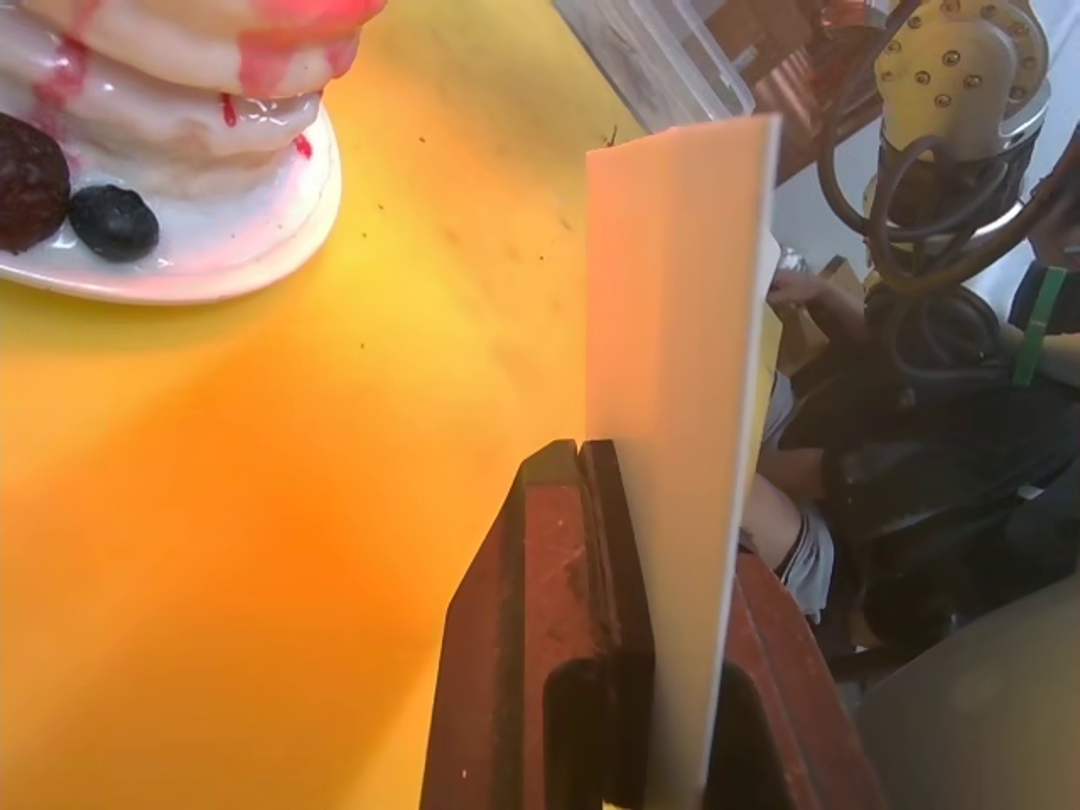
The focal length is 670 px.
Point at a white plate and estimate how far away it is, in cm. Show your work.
Position in the image: (226, 248)
Endpoints: (165, 199), (210, 301)
Size in pixels = sqrt((210 - 165)^2 + (301 - 199)^2) = 111 px
Physical size ≈ 2.2 cm
Depth = focal length * physical size / size in pixels = 670 * 2.2 / 111 = 13.3 cm
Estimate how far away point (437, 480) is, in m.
0.167
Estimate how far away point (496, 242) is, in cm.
23.6
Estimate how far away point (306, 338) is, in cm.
15.8
